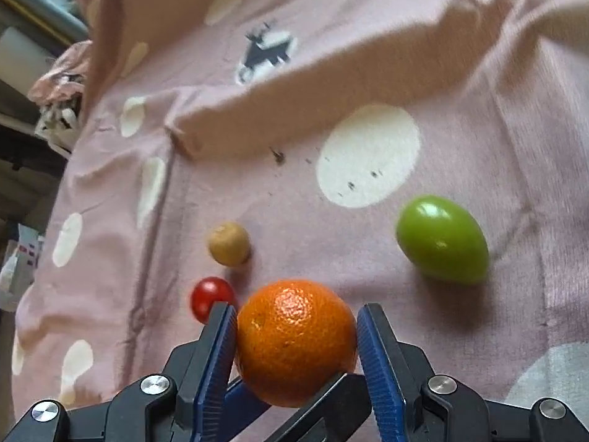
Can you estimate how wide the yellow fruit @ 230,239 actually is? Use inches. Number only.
1.0
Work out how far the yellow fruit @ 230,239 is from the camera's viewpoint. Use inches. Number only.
9.2
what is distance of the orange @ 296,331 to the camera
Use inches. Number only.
4.6
